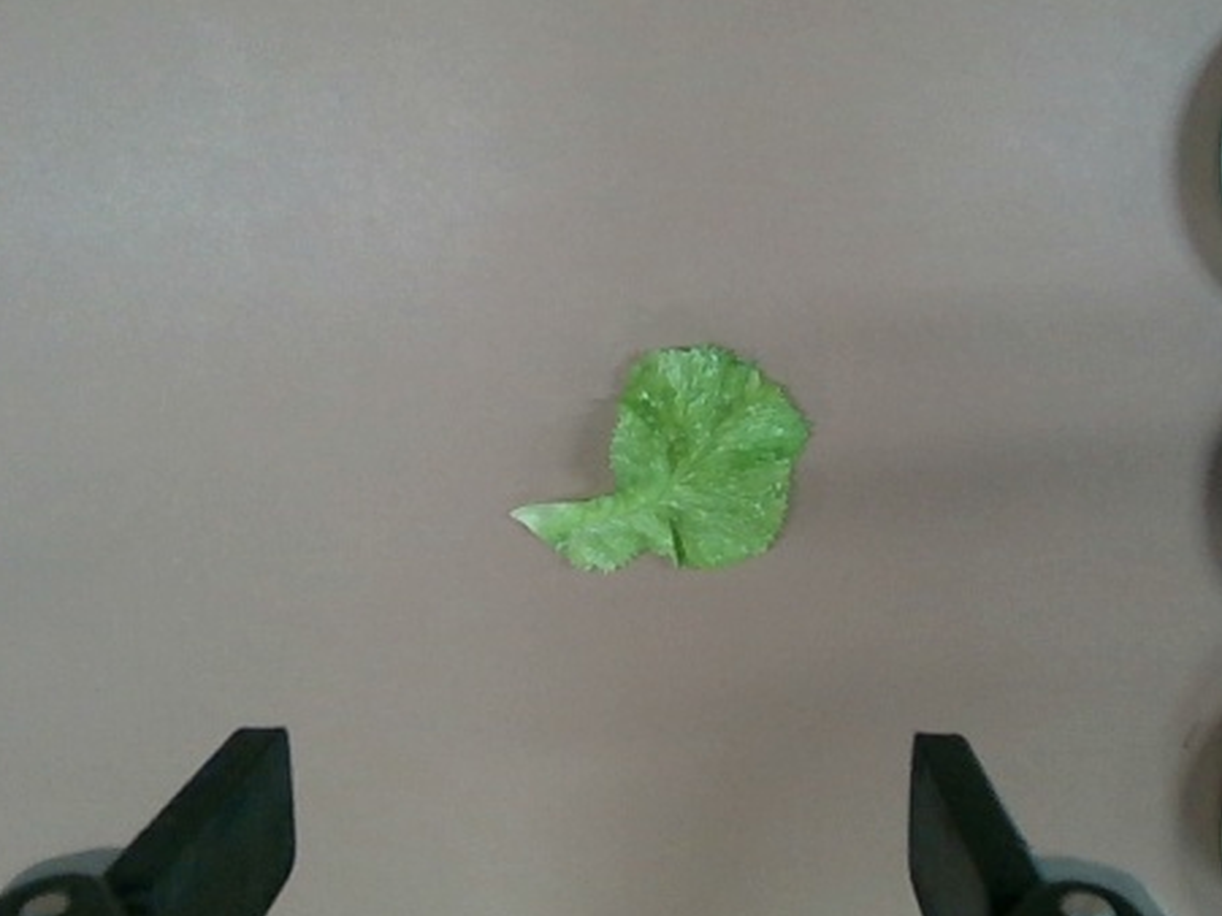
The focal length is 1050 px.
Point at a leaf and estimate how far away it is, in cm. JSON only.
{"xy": [700, 459], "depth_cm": 59.7}
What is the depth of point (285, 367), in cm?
58.9
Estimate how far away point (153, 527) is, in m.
0.60
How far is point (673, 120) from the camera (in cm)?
57.8
